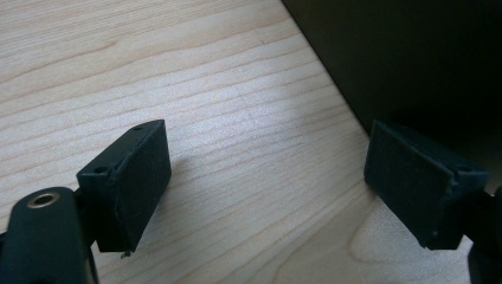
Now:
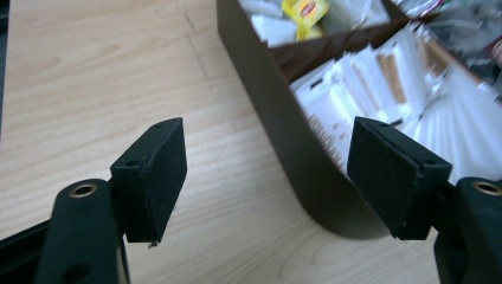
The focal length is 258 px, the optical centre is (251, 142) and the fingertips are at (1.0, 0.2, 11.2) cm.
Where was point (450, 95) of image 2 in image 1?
out of view
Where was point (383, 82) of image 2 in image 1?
out of view
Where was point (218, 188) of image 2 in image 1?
[242, 121]
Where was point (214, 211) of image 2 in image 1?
[239, 153]
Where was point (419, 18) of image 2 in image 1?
out of view
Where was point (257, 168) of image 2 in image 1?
[299, 92]
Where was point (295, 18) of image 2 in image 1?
out of view
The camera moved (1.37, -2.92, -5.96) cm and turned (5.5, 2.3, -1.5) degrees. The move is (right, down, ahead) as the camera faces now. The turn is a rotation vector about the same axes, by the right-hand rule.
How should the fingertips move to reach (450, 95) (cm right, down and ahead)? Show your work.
Match in image 1: out of view, so can't triangulate
Depth by eye ≈ 15.2 cm
Right of the camera ≈ 11.9 cm
Down from the camera ≈ -2.8 cm
From the fingertips = (right, down, depth) − fingertips = (11.9, -2.8, 15.2) − (1.0, 0.2, 11.2) = (10.9, -3.0, 4.0) cm
Between the fingers? no
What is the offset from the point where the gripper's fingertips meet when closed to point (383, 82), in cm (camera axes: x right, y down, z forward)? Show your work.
Match in image 1: out of view, so can't triangulate
Depth by eye ≈ 16.7 cm
Right of the camera = (x − centre x) × depth ÷ focal length = (383 − 251) × 16.7 ÷ 258 = 8.5 cm
Down from the camera = (y − centre y) × depth ÷ focal length = (82 − 142) × 16.7 ÷ 258 = -3.9 cm
From the fingertips = (right, down, depth) − fingertips = (8.5, -3.9, 16.7) − (1.0, 0.2, 11.2) = (7.5, -4.1, 5.5) cm
Between the fingers? no
